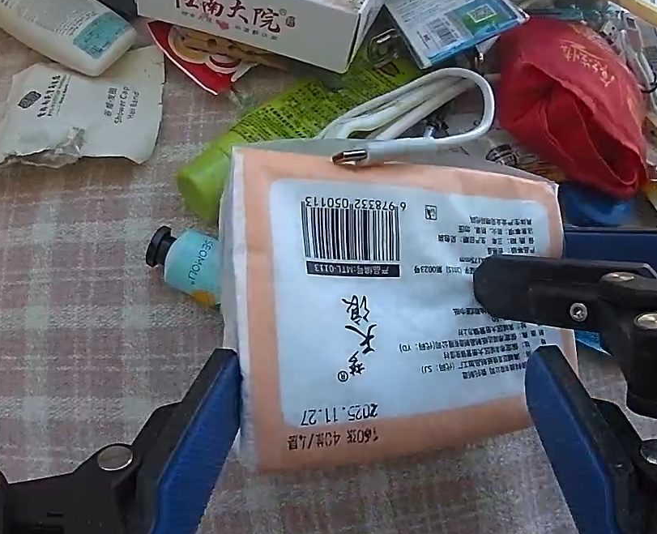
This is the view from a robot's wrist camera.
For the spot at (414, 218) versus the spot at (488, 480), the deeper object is the spot at (488, 480).
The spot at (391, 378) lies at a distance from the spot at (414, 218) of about four centimetres.
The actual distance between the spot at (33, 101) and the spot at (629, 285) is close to twenty-five centimetres.
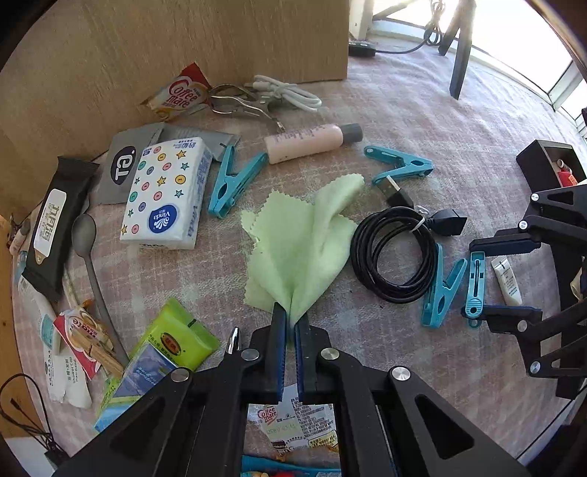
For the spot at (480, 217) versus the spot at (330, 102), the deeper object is the spot at (330, 102).
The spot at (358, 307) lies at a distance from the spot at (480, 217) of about thirteen centimetres.
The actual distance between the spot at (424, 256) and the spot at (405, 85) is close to nineteen centimetres.
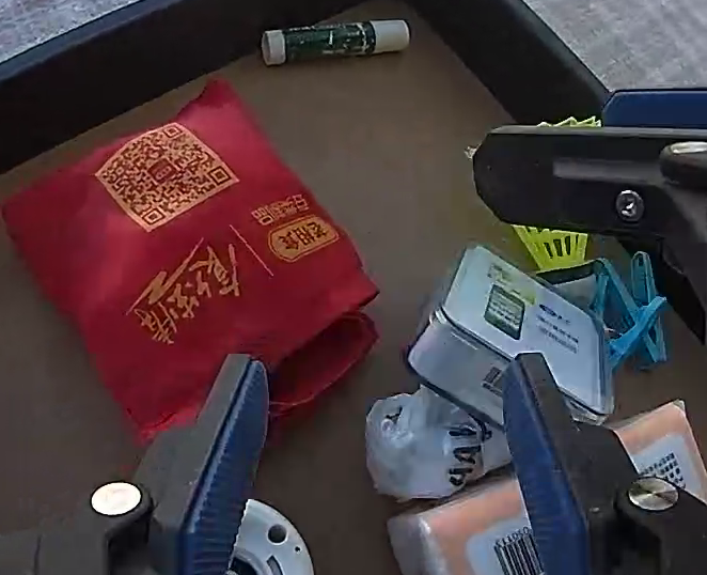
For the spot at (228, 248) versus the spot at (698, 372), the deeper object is the spot at (698, 372).
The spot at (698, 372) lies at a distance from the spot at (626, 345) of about five centimetres.
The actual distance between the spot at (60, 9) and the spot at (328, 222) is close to seventeen centimetres.
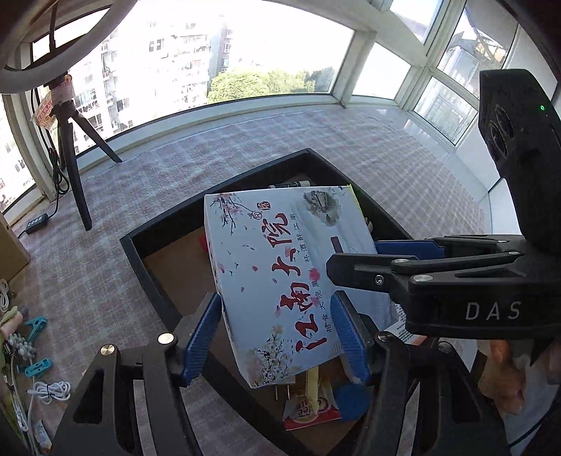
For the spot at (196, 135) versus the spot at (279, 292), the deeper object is the spot at (196, 135).
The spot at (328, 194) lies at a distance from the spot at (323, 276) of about six centimetres.
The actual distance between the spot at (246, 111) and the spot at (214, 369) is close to fifty-one centimetres.
